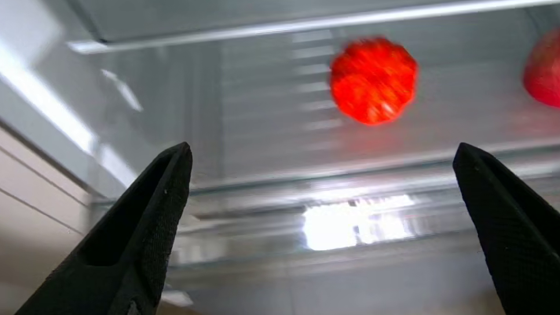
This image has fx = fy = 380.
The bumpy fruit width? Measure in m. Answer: 0.08 metres.
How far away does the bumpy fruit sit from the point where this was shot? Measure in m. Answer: 0.36 metres.
